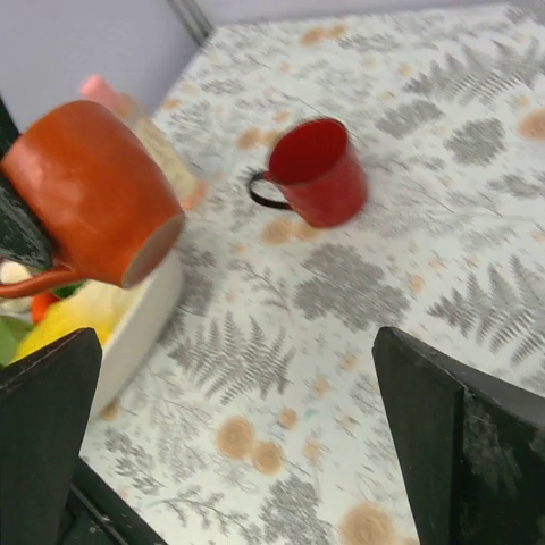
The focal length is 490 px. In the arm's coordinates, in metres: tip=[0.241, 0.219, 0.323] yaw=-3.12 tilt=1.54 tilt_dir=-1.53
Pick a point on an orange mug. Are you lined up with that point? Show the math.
Orange mug: at (78, 167)
Going straight down, the gripper lands at: (443, 523)
Offset right in the image ≈ -0.038 m
Offset up in the image ≈ 0.057 m
Image right, in the arm's axes = (cos(yaw), sin(yaw)) = (cos(-3.12), sin(-3.12)) = (-1.000, -0.022)
Image up, in the arm's axes = (-sin(yaw), cos(yaw)) = (0.022, -1.000)
Move = offset right · image right + offset up · image up = -0.038 · (-1.000, -0.022) + 0.057 · (0.022, -1.000) = (0.039, -0.056) m
Goal = tip + move = (0.241, 0.219) + (0.039, -0.056) = (0.280, 0.163) m
Distance to move = √(0.039² + (-0.056)²) = 0.068 m
Lined up (within 0.02 m)? 0.068 ≥ 0.02, so no
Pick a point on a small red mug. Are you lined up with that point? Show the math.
Small red mug: at (323, 193)
Going straight down, the gripper lands at: (443, 523)
Offset right in the image ≈ -0.029 m
Offset up in the image ≈ 0.287 m
Image right, in the arm's axes = (cos(yaw), sin(yaw)) = (cos(-3.12), sin(-3.12)) = (-1.000, -0.022)
Image up, in the arm's axes = (-sin(yaw), cos(yaw)) = (0.022, -1.000)
Move = offset right · image right + offset up · image up = -0.029 · (-1.000, -0.022) + 0.287 · (0.022, -1.000) = (0.035, -0.286) m
Goal = tip + move = (0.241, 0.219) + (0.035, -0.286) = (0.276, -0.067) m
Distance to move = √(0.035² + (-0.286)²) = 0.288 m
Lined up (within 0.02 m)? 0.288 ≥ 0.02, so no
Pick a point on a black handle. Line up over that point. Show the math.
Black handle: at (262, 201)
Going straight down, the gripper lands at: (443, 523)
Offset right in the image ≈ -0.103 m
Offset up in the image ≈ 0.328 m
Image right, in the arm's axes = (cos(yaw), sin(yaw)) = (cos(-3.12), sin(-3.12)) = (-1.000, -0.022)
Image up, in the arm's axes = (-sin(yaw), cos(yaw)) = (0.022, -1.000)
Move = offset right · image right + offset up · image up = -0.103 · (-1.000, -0.022) + 0.328 · (0.022, -1.000) = (0.110, -0.326) m
Goal = tip + move = (0.241, 0.219) + (0.110, -0.326) = (0.351, -0.107) m
Distance to move = √(0.110² + (-0.326)²) = 0.344 m
Already lined up (within 0.02 m)? 0.344 ≥ 0.02, so no
